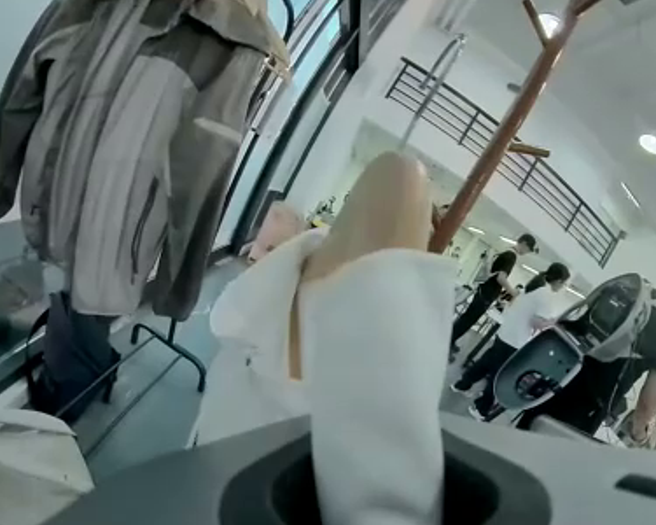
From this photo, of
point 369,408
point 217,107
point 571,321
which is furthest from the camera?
point 571,321

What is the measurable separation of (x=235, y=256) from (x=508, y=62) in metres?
5.66

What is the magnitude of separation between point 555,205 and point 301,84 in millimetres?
5231

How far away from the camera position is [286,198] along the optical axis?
3.52m

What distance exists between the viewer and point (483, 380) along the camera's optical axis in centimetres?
212.7

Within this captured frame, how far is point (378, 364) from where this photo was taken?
0.07 metres

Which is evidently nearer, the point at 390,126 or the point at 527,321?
the point at 527,321

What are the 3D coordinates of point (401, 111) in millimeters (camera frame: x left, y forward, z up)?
(-1183, 4128, 2644)

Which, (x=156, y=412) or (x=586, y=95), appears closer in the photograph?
(x=156, y=412)

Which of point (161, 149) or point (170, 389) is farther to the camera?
point (170, 389)

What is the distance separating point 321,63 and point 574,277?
642.6cm

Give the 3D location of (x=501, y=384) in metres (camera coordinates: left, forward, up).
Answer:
(-0.813, 1.015, -0.587)

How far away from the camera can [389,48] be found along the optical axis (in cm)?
292.2

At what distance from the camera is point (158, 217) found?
1.770ft

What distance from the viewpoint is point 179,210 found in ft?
1.69

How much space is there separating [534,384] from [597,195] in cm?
592.9

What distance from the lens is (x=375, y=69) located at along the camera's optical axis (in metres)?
3.01

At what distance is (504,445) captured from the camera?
5.8 centimetres

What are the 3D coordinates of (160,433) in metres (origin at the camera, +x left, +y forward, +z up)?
(0.702, 0.887, -0.662)

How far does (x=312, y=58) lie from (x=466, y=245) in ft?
14.41

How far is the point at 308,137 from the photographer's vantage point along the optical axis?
3.18 m

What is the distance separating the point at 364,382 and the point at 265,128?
7.136ft

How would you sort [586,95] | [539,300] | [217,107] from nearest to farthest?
[217,107], [539,300], [586,95]
